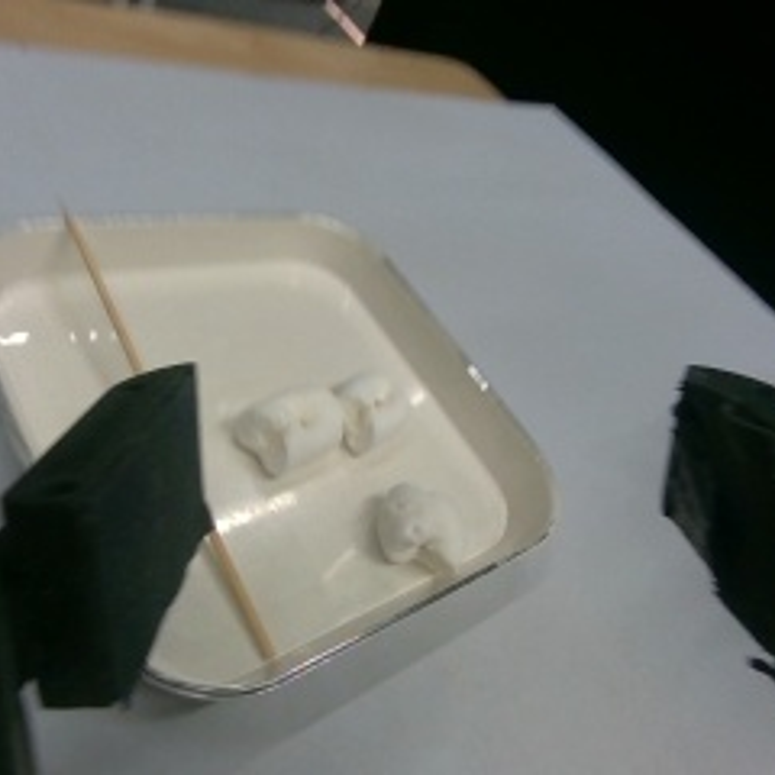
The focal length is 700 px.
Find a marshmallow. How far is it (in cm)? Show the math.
Position in the image: (289, 427)
Edge pixels: (246, 451), (341, 403)
Apparent size = √((341 - 246)² + (451 - 403)²) = 106 px
Physical size ≈ 3.2 cm
Depth = focal length × physical size / apparent size = 700 × 3.2 / 106 = 21.1 cm
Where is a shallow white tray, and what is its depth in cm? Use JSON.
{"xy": [269, 298], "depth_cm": 25.8}
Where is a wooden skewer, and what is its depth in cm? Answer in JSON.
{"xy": [230, 573], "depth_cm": 17.9}
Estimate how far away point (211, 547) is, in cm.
18.3
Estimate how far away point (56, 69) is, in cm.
30.1
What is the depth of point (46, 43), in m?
0.337
